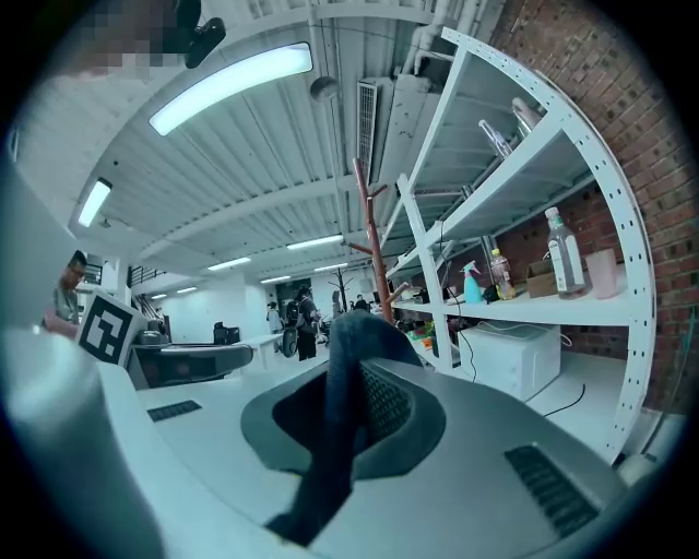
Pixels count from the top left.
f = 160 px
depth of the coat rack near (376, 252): 54.9 centimeters.
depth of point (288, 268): 510.3 centimeters.
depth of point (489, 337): 58.5 centimeters.
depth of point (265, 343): 229.8 centimeters.
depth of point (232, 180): 168.5 centimeters.
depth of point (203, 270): 404.5 centimeters.
